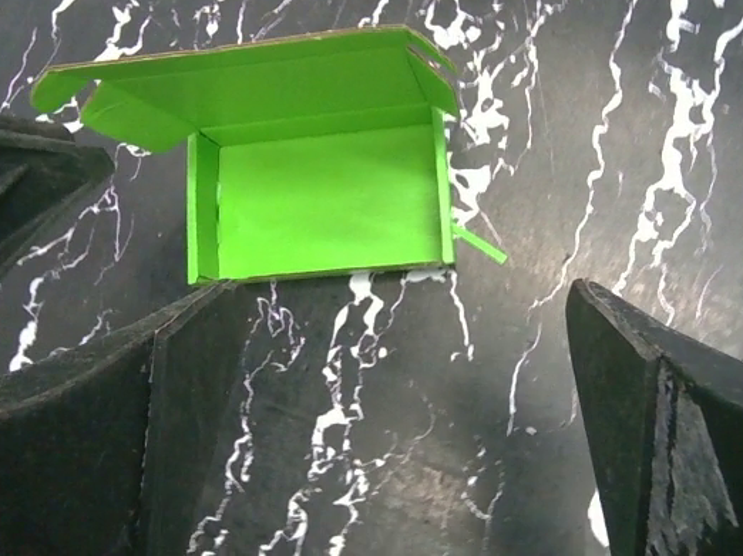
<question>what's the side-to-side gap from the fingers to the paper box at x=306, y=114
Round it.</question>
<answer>From here, 5 cm to the left.</answer>
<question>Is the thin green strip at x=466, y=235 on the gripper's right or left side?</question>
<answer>For the thin green strip at x=466, y=235, it's right.</answer>
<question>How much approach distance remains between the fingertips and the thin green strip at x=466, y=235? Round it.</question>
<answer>Something like 11 cm.</answer>
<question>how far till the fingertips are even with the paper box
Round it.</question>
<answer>About 14 cm, forward only.</answer>
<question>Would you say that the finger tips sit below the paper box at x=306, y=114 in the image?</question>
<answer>Yes.</answer>
